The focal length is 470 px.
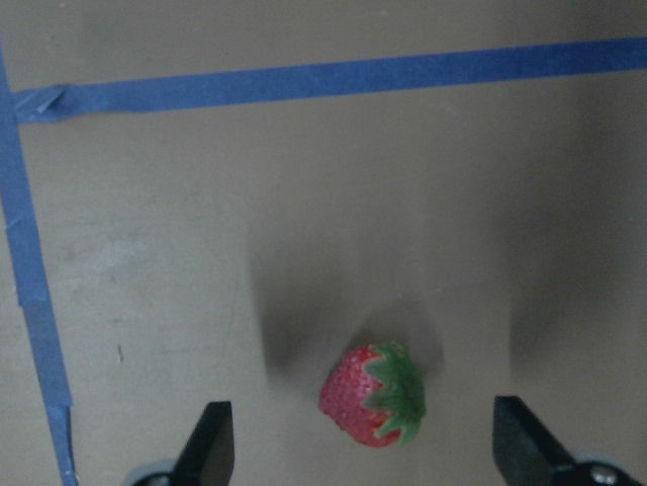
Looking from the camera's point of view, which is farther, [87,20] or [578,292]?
[578,292]

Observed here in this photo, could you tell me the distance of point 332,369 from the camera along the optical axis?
0.17 metres

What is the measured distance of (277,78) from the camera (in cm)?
14.8

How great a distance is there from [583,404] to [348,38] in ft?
0.52

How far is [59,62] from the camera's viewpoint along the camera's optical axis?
145 mm

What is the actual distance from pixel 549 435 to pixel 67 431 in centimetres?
16.1

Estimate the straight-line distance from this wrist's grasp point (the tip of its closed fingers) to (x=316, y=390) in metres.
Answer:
0.02

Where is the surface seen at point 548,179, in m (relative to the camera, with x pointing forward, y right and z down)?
(0.159, 0.076, -0.022)

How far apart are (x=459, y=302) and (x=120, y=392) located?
0.12m

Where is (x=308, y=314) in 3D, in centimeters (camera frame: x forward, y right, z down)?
(16.5, -0.6, 2.4)

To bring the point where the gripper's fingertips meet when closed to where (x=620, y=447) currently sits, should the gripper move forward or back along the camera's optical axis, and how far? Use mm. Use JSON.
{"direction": "forward", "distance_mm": 21}

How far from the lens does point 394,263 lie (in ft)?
0.53

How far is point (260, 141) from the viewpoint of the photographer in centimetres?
15.2

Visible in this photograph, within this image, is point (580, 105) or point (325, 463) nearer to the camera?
point (580, 105)

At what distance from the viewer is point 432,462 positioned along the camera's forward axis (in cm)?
17.9

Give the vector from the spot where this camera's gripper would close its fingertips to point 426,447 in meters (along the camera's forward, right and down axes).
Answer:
(0.017, 0.026, 0.019)

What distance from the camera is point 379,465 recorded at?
0.18 metres

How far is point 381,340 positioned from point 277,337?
1.47 inches

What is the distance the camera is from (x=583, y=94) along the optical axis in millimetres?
153

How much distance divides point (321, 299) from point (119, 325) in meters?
0.07

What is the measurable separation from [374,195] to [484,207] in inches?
1.49

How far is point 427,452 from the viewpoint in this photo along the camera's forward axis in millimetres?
178

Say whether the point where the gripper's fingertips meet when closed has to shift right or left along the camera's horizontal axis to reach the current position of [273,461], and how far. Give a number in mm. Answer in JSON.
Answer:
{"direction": "left", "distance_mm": 32}

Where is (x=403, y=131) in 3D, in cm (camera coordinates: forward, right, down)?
(15.3, 2.6, -3.7)

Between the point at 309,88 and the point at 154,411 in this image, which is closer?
the point at 309,88
